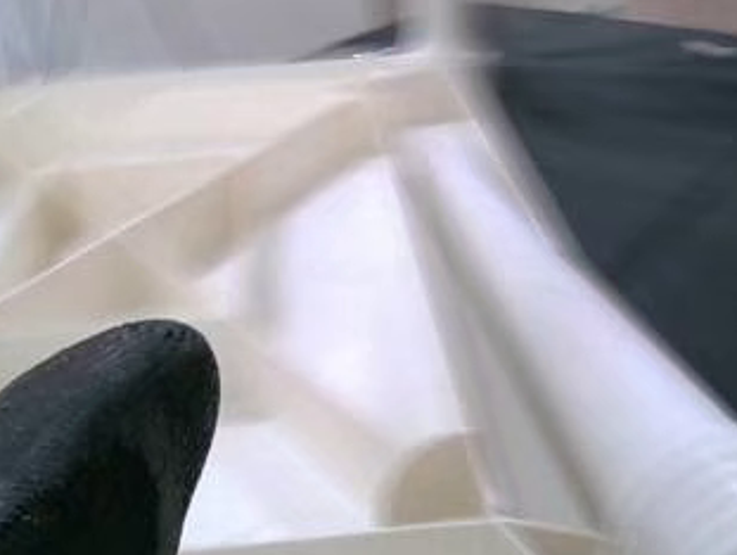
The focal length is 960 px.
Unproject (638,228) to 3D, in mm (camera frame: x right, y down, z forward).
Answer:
(130, -23, 451)

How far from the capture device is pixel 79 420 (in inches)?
2.99

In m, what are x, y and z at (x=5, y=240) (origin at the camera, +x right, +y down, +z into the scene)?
(-0.153, -0.016, 0.414)

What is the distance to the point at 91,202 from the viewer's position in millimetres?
446

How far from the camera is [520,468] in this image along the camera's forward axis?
0.834ft

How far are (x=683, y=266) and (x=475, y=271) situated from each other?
129mm

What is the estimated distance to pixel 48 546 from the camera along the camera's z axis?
0.068 meters

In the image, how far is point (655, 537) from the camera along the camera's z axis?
0.186 metres

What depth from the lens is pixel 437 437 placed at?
254mm

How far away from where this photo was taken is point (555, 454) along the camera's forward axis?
253mm

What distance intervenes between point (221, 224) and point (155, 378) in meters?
0.349

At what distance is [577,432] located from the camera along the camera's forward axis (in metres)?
0.238

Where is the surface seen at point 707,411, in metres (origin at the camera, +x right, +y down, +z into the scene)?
(0.074, 0.029, 0.203)

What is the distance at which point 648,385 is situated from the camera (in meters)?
0.218
